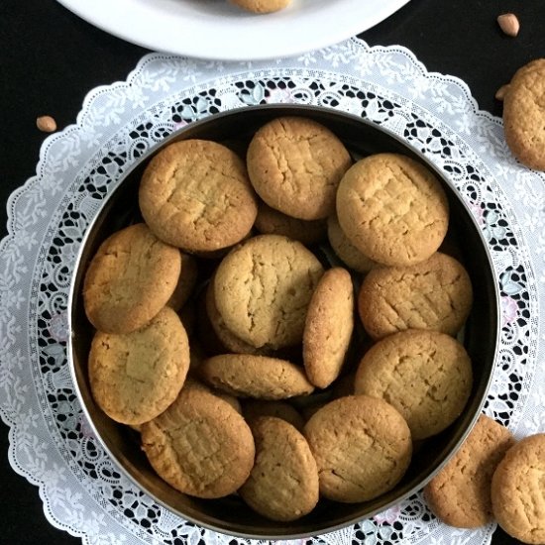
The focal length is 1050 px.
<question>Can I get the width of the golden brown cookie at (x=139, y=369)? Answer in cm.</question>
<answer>~5.0 centimetres.</answer>
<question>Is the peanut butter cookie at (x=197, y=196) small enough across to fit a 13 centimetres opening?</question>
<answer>Yes.</answer>
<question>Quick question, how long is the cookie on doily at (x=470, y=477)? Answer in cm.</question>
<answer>~5.0 centimetres.</answer>
